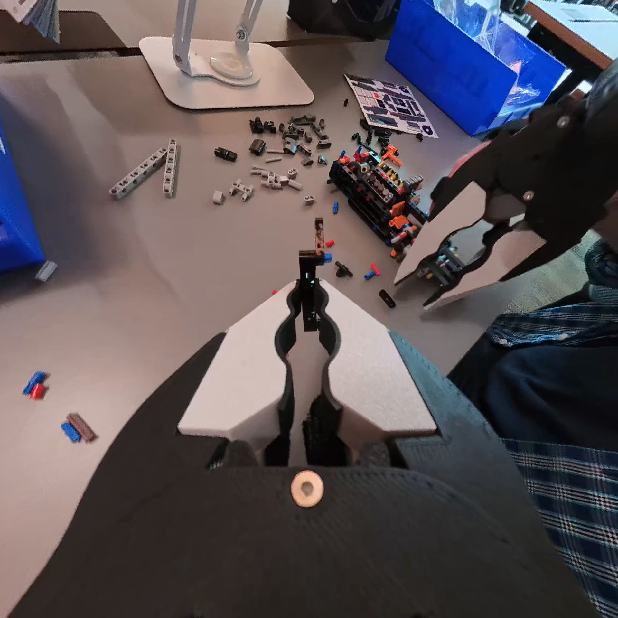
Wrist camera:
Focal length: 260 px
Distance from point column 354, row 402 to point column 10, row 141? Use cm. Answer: About 41.0 centimeters
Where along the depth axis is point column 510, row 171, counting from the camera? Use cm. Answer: About 18.1 centimeters
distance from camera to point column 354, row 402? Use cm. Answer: About 6.9 centimeters
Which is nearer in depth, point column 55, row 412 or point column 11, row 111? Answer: Point column 55, row 412
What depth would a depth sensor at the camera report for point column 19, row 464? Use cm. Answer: About 16.3 centimeters
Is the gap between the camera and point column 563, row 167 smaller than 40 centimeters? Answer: Yes
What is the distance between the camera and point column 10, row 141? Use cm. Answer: About 25.8 centimeters
